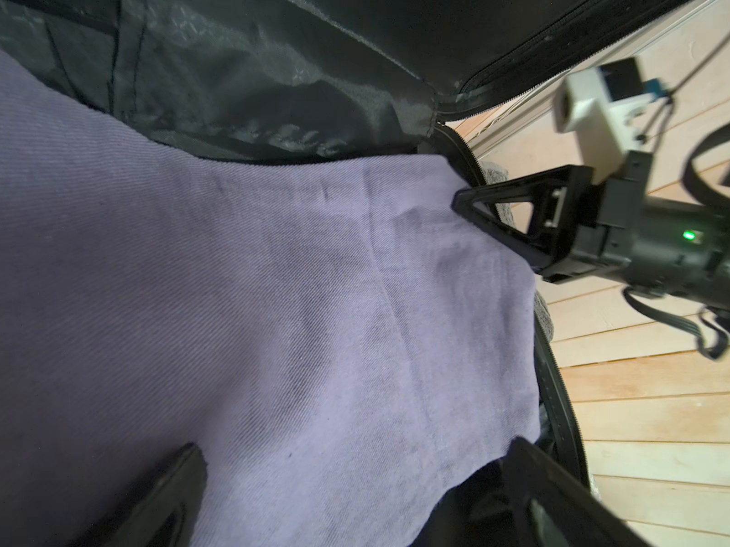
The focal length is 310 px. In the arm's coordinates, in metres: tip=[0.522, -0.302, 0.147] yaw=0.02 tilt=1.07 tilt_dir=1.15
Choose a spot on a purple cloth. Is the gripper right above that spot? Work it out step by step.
Purple cloth: at (285, 316)
Spot straight below the gripper: (279, 455)
Error right in the picture ≈ -0.001 m
Error up in the picture ≈ 0.058 m
Picture right, in the arm's axes = (cos(yaw), sin(yaw)) = (cos(0.02), sin(0.02)) = (1.000, 0.020)
Picture up, in the arm's axes = (-sin(yaw), cos(yaw)) = (-0.020, 1.000)
Move = error right × picture right + error up × picture up = -0.001 × (1.000, 0.020) + 0.058 × (-0.020, 1.000) = (-0.002, 0.058) m
Goal = tip + move = (0.522, -0.302) + (-0.002, 0.058) = (0.520, -0.244) m
Length of the move = √((-0.002)² + 0.058²) = 0.058 m
Lined up (within 0.02 m)? 0.058 ≥ 0.02, so no
